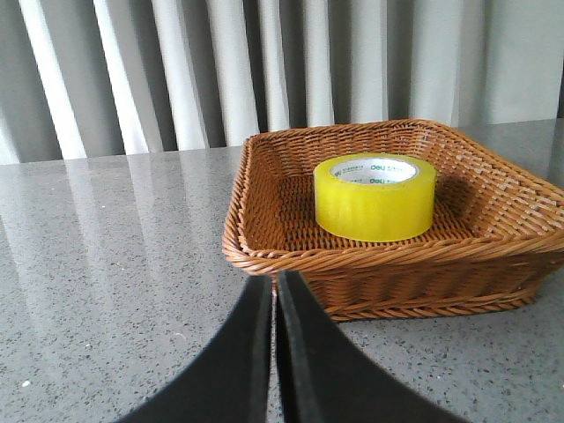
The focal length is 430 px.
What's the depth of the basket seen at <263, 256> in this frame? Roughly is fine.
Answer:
11 in
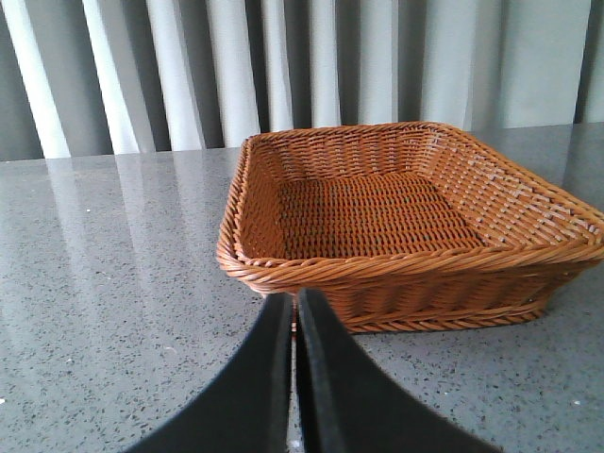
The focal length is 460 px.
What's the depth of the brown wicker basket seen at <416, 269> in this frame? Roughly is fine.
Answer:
10 in
